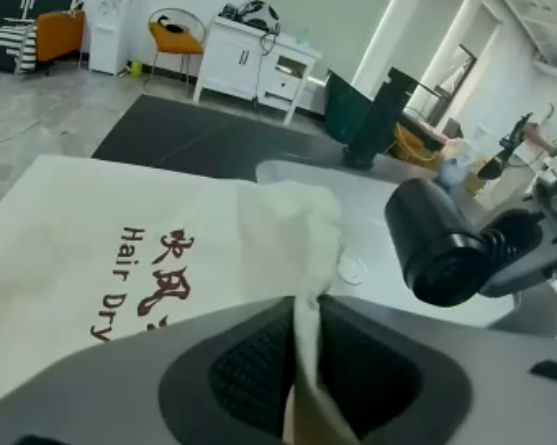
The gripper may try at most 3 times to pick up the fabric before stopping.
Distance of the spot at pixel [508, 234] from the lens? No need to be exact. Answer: The depth is 0.2 metres.
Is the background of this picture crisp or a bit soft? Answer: The background looks a bit soft, though the room is brightly lit.
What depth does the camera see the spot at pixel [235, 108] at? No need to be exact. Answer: I'd estimate 2.2 metres.
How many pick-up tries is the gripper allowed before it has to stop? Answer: It is allowed at most 3 tries.
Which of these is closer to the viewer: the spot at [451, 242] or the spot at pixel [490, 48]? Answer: The spot at [451, 242].
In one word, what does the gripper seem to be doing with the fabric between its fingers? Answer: Grasping
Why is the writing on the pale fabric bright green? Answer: It's dark red, not green.
